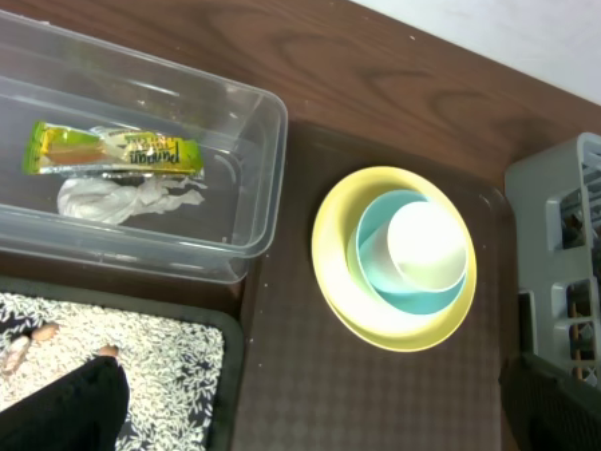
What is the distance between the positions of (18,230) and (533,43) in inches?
24.32

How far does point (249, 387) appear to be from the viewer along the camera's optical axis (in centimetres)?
36.7

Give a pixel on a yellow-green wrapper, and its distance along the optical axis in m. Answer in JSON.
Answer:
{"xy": [114, 151], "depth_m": 0.371}

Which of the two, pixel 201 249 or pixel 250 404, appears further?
pixel 250 404

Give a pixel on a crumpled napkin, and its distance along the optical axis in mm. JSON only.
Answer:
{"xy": [126, 194], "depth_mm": 355}

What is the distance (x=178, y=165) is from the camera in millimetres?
382

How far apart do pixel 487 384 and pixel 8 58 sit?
53.4cm

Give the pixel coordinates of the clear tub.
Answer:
[241, 157]

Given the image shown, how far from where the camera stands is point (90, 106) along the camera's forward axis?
1.264ft

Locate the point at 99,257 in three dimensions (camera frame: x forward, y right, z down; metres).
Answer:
(0.357, -0.164, 0.026)

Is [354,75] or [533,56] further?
[533,56]

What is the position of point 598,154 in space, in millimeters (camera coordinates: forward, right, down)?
(466, 328, -78)

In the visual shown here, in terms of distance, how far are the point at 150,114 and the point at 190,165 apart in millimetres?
60

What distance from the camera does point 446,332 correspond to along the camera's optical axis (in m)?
0.427

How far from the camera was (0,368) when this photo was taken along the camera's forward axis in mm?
315

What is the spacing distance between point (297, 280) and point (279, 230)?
0.165 feet

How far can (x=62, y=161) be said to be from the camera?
349 mm

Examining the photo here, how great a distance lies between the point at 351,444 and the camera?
38.1 cm

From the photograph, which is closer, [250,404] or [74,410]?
[74,410]

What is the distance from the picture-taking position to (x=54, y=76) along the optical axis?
371 mm
